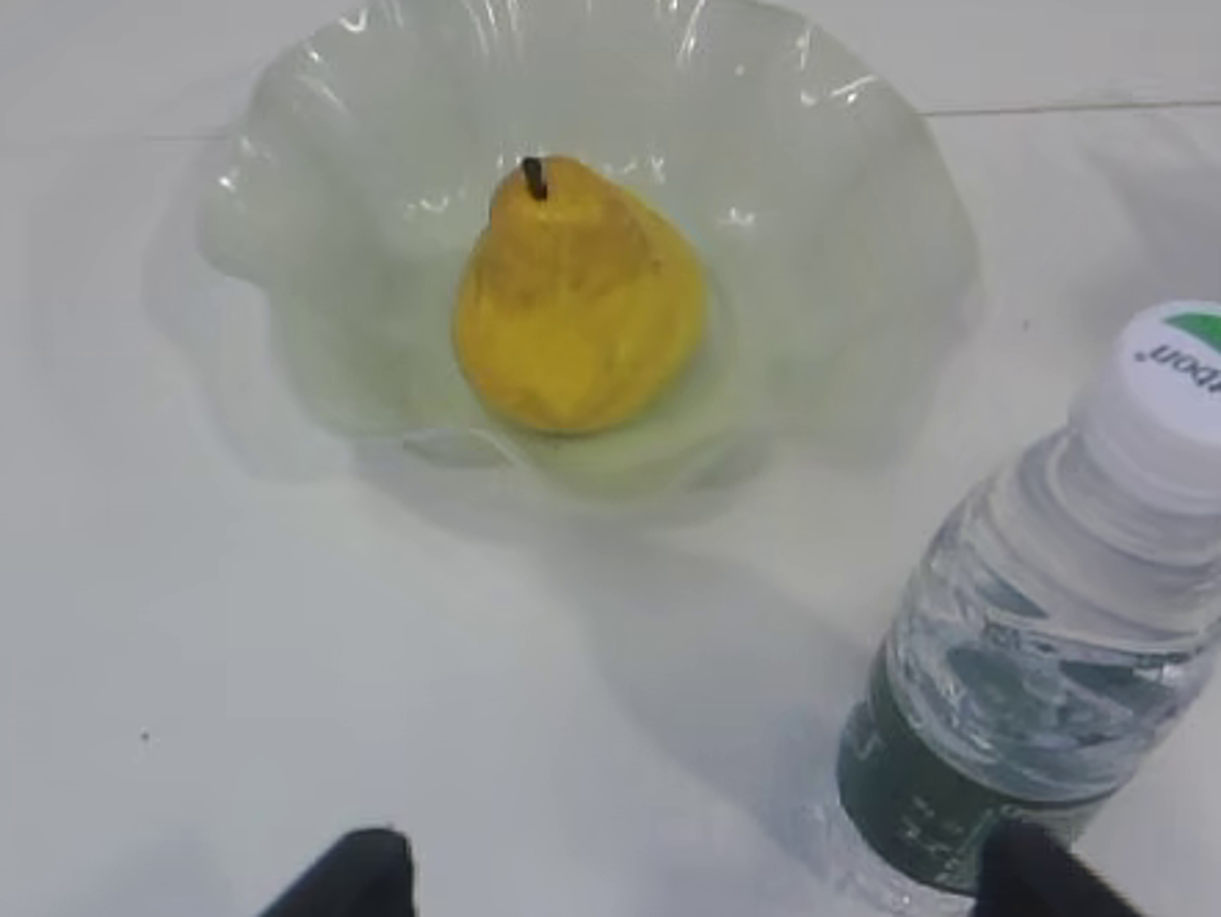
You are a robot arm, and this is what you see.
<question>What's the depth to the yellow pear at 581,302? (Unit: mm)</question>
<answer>361 mm</answer>
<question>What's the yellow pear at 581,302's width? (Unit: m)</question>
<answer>0.069 m</answer>
